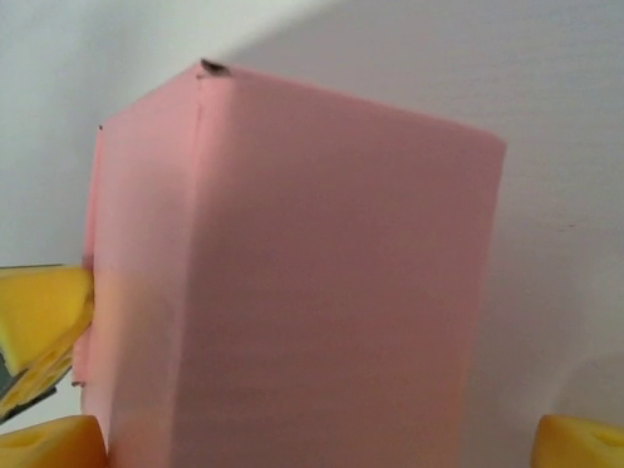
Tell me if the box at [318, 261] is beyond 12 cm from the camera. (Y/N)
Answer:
N.
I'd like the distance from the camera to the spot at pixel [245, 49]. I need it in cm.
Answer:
Approximately 18.0 cm.
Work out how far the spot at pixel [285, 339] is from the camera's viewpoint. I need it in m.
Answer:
Roughly 0.062 m.
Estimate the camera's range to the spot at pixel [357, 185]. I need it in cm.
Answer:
The depth is 6.3 cm.
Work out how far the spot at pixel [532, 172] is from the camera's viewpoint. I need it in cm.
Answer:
Looks like 10.0 cm.
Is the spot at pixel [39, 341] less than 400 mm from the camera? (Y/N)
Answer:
Y.
